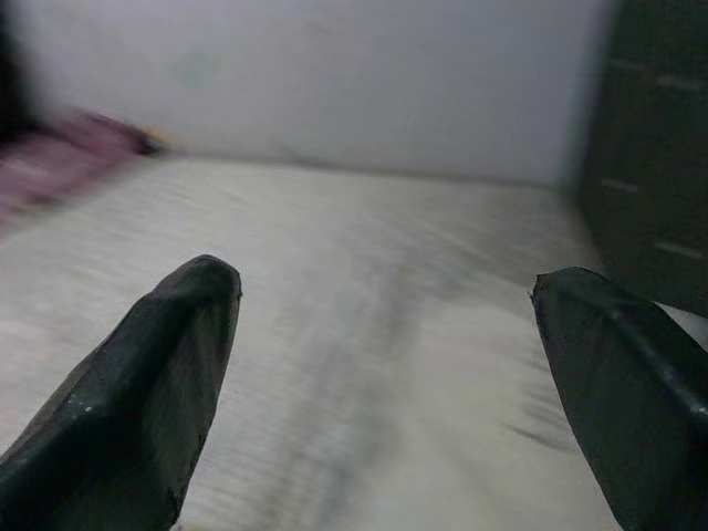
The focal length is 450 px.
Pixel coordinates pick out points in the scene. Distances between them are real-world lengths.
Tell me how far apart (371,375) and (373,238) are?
387mm

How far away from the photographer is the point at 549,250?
886mm

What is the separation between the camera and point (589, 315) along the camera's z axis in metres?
0.08

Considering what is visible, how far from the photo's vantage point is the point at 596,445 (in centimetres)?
7.9

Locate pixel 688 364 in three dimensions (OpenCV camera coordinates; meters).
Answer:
(0.047, 0.014, 0.063)

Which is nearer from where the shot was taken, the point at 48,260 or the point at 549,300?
the point at 549,300

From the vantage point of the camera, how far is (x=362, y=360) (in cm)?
64.4

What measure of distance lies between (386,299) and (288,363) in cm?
21.2

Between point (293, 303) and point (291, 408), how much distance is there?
225 millimetres

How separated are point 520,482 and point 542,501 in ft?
0.06

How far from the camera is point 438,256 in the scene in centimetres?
87.7

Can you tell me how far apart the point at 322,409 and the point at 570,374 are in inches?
20.27

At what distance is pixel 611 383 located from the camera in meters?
0.07

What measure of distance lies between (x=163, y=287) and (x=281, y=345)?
607mm

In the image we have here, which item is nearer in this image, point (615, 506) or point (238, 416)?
point (615, 506)

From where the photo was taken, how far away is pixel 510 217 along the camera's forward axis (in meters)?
1.01

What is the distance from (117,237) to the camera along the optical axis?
0.97 m

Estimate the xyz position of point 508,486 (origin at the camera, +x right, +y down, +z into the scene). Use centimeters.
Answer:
(10.5, 15.3, 30.3)

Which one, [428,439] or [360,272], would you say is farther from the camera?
[360,272]

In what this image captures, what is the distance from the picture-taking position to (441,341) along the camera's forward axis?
1.636ft

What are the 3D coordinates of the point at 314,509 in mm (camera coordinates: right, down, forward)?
(-41, 255, 458)

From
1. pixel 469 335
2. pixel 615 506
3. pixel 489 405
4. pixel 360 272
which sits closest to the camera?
pixel 615 506

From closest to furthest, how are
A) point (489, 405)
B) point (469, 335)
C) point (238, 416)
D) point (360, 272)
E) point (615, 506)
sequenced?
point (615, 506), point (489, 405), point (469, 335), point (238, 416), point (360, 272)
